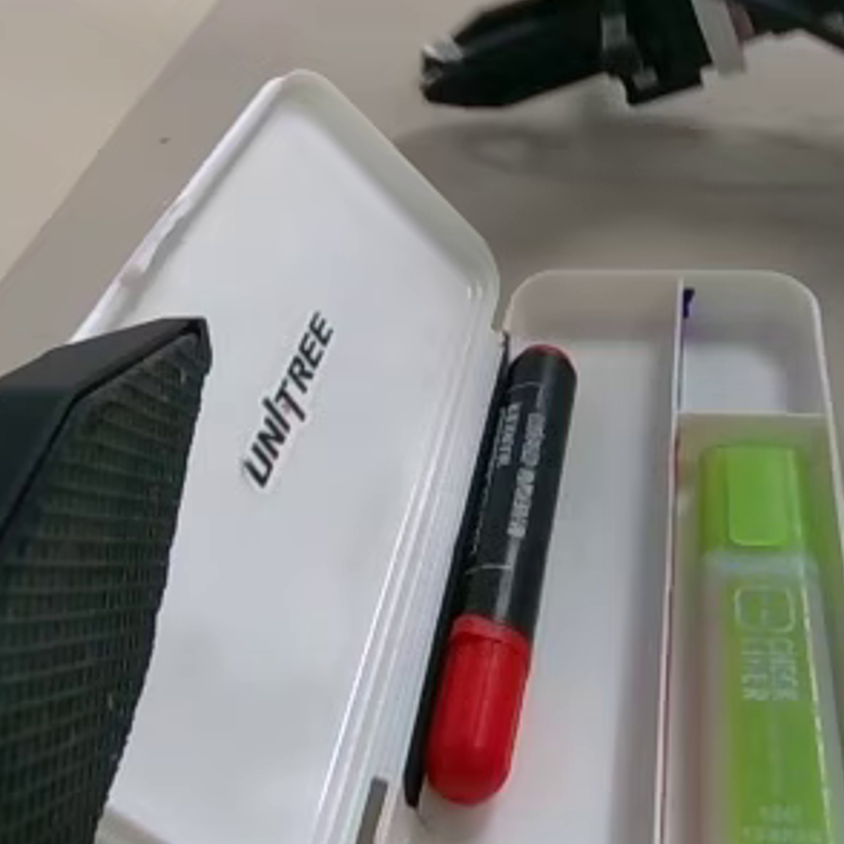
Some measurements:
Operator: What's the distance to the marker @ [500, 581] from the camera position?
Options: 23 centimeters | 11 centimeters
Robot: 23 centimeters
